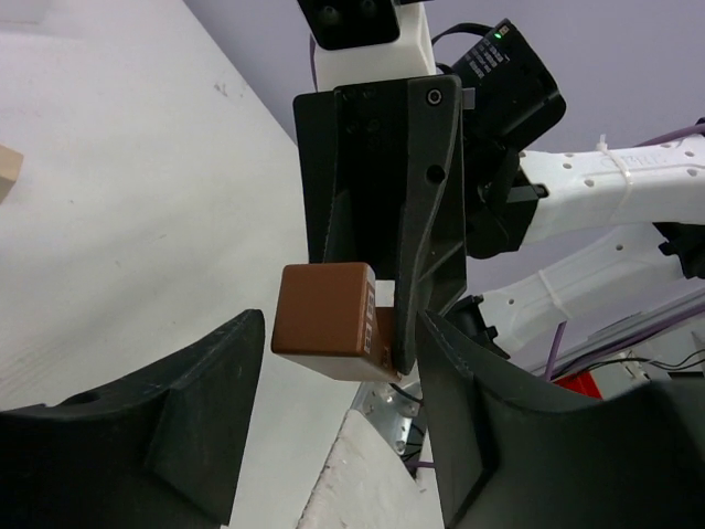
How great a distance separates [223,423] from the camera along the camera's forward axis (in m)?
0.114

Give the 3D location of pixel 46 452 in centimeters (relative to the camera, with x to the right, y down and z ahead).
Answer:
(-4.4, 2.7, 6.2)

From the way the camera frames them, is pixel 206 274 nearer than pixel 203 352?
No

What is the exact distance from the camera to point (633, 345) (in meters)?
0.717

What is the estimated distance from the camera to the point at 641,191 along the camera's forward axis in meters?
0.336

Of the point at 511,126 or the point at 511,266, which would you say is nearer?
the point at 511,126

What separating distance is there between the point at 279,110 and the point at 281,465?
600 mm

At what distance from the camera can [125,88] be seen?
0.494 m

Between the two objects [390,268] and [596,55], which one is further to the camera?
[596,55]

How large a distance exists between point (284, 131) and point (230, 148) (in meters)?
0.185

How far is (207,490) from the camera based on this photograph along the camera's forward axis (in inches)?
4.09

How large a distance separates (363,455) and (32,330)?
1.061 feet

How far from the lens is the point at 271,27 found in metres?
0.726

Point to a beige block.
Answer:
(8, 171)

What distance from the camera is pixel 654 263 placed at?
42.2 cm

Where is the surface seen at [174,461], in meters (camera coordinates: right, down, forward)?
(-0.036, 0.040, 0.086)

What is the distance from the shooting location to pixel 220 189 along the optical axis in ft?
1.742

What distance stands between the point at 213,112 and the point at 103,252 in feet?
1.064
